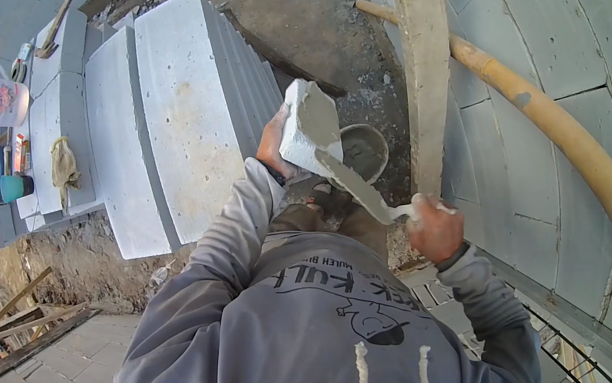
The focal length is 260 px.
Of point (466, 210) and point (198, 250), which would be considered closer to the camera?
point (198, 250)

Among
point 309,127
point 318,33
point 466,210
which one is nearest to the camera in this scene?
point 309,127

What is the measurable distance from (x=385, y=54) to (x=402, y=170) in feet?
2.011

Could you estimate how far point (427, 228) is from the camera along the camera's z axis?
0.355 meters

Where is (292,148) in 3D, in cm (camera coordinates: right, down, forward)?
(-2.0, -6.4, 38.8)

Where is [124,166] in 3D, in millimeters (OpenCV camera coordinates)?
(-430, -49, 510)

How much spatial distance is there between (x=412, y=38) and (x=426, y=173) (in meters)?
0.442

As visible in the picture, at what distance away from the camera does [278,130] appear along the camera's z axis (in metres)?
0.418

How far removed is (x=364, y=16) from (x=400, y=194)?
989 millimetres

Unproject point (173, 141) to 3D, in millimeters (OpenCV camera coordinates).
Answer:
(-282, -102, 496)

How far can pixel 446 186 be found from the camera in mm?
1046

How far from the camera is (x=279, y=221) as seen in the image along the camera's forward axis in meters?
0.619

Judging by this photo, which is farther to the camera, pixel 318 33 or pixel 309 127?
pixel 318 33

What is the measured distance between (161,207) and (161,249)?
4.10 inches

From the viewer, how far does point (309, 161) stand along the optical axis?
412 mm

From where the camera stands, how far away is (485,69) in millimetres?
404

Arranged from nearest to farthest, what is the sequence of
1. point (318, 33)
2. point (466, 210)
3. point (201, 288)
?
1. point (201, 288)
2. point (466, 210)
3. point (318, 33)

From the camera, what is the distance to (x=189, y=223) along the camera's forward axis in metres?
0.512

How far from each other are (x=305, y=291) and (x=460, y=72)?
2.578 ft

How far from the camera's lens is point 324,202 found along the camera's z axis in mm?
1264

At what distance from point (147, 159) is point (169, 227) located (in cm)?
16.0

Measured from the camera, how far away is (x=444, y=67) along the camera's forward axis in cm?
50.8

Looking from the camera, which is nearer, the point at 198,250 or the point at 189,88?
the point at 198,250
